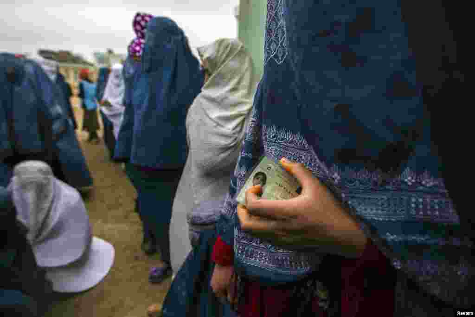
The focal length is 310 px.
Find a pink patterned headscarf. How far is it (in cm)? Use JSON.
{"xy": [139, 33], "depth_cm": 221.9}
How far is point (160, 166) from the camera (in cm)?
169.9
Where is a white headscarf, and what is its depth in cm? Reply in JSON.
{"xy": [115, 98], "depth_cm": 349.1}
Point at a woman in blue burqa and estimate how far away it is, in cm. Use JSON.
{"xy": [160, 127], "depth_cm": 165.0}
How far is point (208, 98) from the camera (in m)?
1.339
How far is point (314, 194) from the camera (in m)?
0.562
